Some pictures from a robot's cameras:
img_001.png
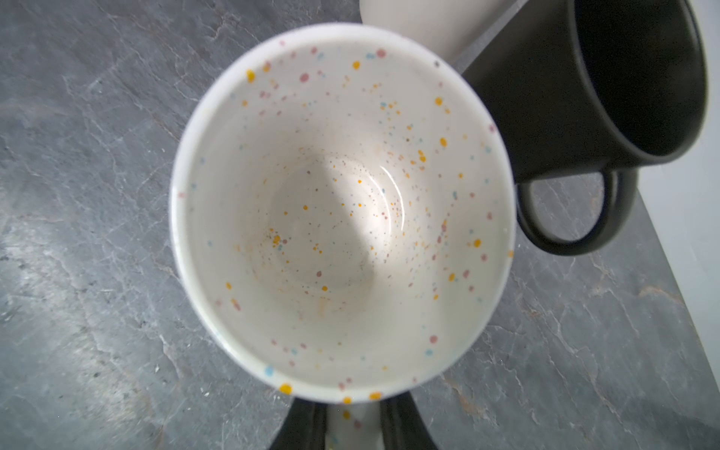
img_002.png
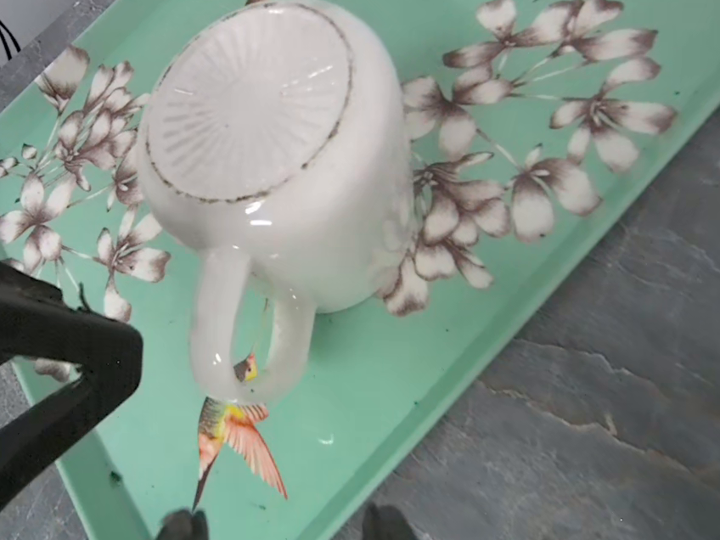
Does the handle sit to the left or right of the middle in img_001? Right
